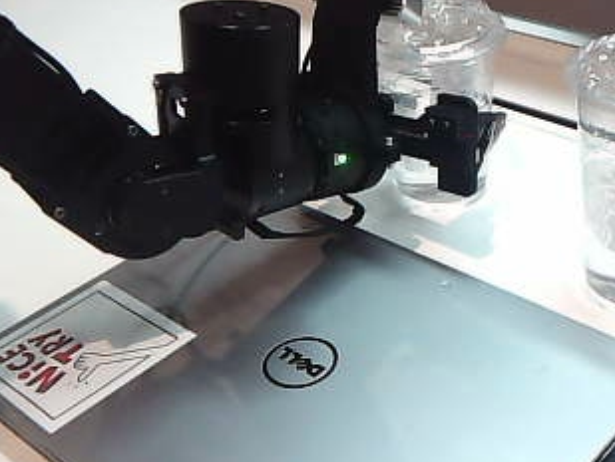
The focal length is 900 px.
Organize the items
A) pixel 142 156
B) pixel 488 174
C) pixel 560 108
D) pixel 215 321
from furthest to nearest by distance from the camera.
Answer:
1. pixel 560 108
2. pixel 488 174
3. pixel 215 321
4. pixel 142 156

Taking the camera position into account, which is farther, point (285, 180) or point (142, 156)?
point (285, 180)

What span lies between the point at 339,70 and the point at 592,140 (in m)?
0.165

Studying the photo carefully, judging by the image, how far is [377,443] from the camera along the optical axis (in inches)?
17.02

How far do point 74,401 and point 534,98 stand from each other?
459 millimetres

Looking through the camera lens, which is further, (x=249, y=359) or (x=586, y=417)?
(x=249, y=359)

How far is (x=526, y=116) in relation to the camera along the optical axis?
0.737 m

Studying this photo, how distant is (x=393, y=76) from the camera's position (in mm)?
570

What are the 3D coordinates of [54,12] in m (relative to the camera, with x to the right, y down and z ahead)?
(-0.276, -0.241, 1.070)

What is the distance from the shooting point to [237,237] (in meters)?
0.512

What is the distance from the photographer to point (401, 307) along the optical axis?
516 millimetres

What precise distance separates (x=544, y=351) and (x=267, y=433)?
150 millimetres

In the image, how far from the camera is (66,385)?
50.3cm

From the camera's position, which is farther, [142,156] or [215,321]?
[215,321]

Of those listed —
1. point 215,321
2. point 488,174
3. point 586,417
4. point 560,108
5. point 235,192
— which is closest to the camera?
point 586,417

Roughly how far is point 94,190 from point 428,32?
0.236 m

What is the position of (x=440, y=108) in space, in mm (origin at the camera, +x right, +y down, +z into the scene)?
(79, -73, 534)

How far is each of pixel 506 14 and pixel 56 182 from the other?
57.1 cm

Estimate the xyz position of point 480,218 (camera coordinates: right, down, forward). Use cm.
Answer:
(11.9, -0.9, 61.9)

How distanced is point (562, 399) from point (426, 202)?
225mm

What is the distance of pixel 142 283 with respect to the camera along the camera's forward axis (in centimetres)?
57.1

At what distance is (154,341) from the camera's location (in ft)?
1.716

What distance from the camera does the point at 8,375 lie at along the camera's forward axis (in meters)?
0.518
